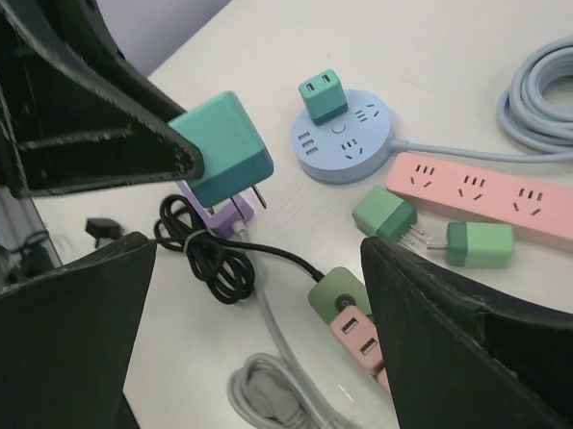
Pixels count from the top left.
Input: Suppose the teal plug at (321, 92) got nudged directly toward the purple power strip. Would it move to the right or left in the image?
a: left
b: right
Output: a
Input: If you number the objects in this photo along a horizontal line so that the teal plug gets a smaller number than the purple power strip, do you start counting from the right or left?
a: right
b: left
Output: a
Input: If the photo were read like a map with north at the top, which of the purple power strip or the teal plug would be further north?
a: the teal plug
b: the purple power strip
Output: a
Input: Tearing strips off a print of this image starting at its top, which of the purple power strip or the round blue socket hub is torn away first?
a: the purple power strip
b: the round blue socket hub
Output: b
